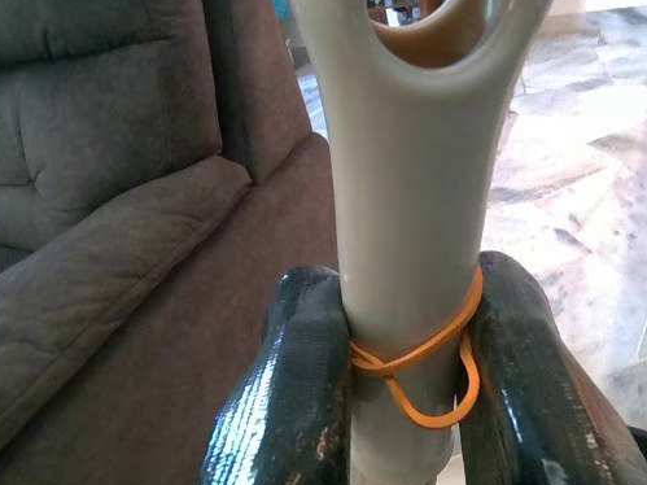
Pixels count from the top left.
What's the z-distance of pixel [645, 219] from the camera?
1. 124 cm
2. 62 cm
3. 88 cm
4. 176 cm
1
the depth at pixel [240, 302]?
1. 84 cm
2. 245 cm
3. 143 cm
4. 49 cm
1
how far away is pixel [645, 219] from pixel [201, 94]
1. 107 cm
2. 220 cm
1
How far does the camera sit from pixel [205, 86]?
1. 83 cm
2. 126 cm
1
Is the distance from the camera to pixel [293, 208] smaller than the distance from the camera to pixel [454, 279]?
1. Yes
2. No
2
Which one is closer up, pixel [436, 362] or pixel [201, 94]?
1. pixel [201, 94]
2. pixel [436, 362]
2
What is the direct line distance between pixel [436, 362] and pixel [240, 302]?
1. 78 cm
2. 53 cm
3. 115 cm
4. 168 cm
1
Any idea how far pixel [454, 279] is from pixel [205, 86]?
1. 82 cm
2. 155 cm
1
